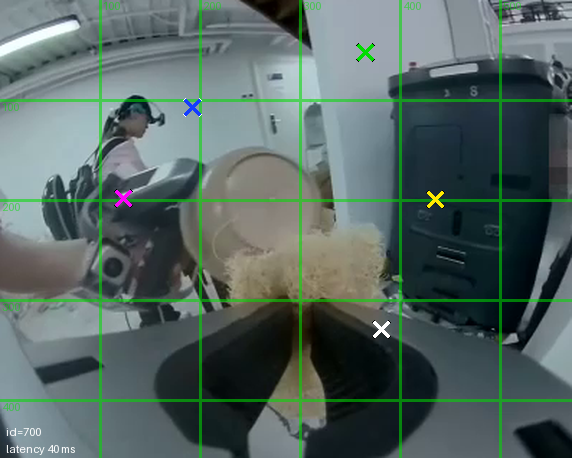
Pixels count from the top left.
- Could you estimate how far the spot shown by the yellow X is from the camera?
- Estimated at 0.607 m.
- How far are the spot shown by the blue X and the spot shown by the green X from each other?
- Best guess: 2.861 m.
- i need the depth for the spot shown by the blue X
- 2.728 m.
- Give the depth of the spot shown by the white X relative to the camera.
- I'd say 0.061 m.
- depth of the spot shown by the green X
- 0.670 m.
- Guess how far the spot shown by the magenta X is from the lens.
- 0.153 m, roughly.
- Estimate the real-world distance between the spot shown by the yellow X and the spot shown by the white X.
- Straight line: 0.721 m.
